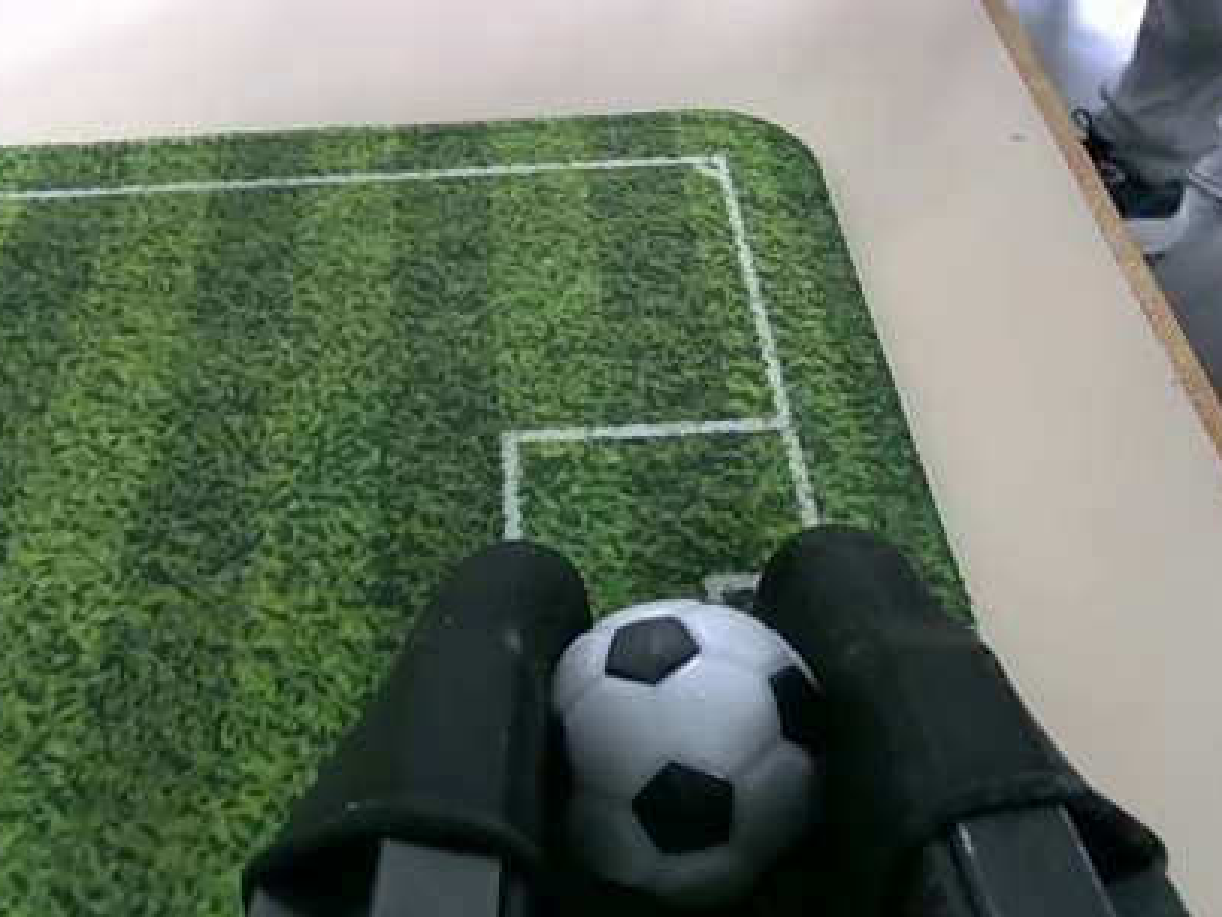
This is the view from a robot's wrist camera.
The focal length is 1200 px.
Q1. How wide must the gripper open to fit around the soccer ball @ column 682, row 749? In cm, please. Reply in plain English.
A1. The soccer ball @ column 682, row 749 is approximately 1.6 cm in width.

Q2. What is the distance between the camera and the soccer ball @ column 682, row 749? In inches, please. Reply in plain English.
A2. Along the camera's viewing axis, the soccer ball @ column 682, row 749 is 3.0 in out.

